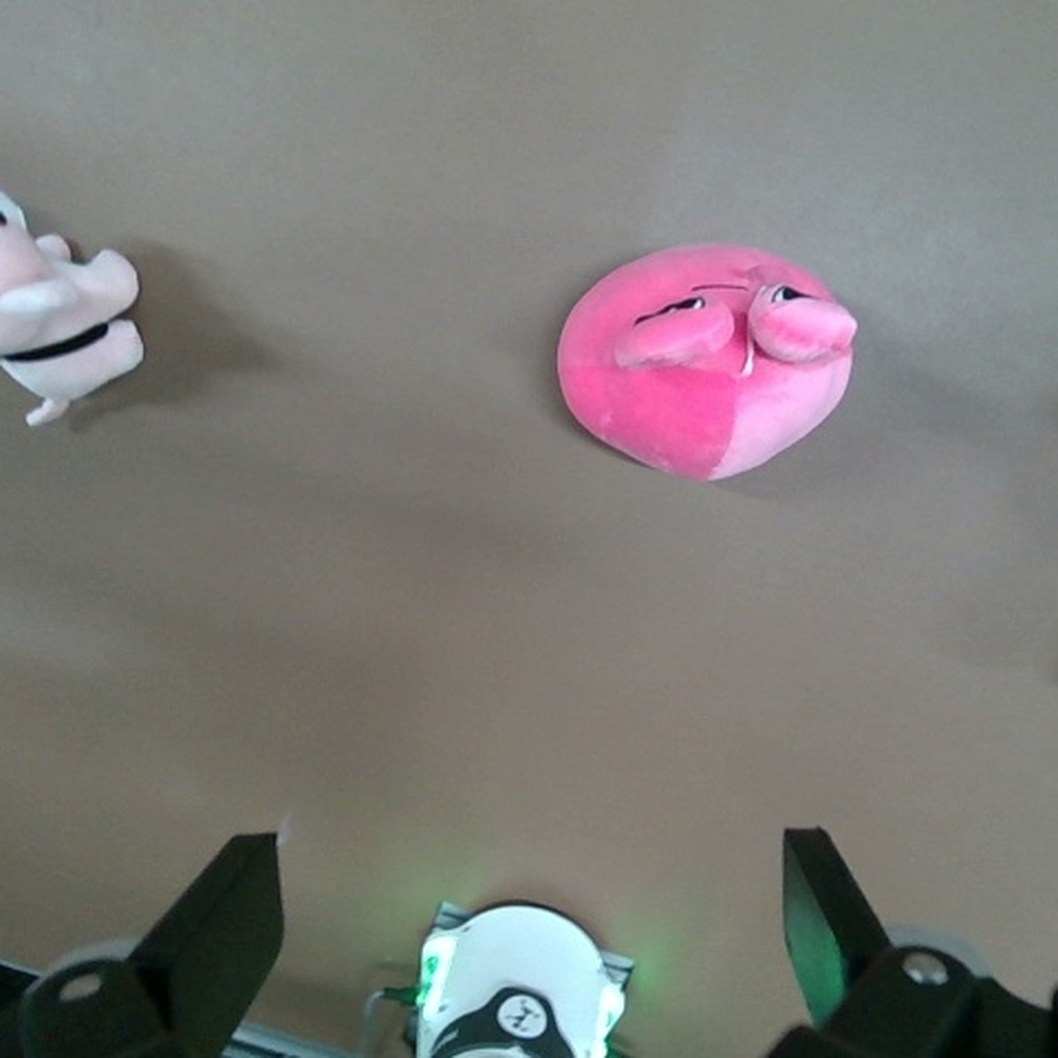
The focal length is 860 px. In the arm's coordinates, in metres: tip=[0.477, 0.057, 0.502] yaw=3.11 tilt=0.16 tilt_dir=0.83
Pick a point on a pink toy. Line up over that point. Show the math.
Pink toy: at (704, 353)
Going straight down, the gripper lands at: (637, 454)
Error right in the image ~ 0.042 m
Error up in the image ~ 0.081 m
Image right, in the arm's axes = (cos(yaw), sin(yaw)) = (cos(3.11), sin(3.11)) = (-1.000, 0.032)
Image up, in the arm's axes = (-sin(yaw), cos(yaw)) = (-0.032, -1.000)
Move = error right * image right + error up * image up = 0.042 * (-1.000, 0.032) + 0.081 * (-0.032, -1.000) = (-0.045, -0.080) m
New position = tip + move = (0.477, 0.057) + (-0.045, -0.080) = (0.432, -0.023) m
Distance to move = sqrt((-0.045)**2 + (-0.080)**2) = 0.092 m
Lined up already (within 0.02 m)? 0.092 >= 0.02, so no
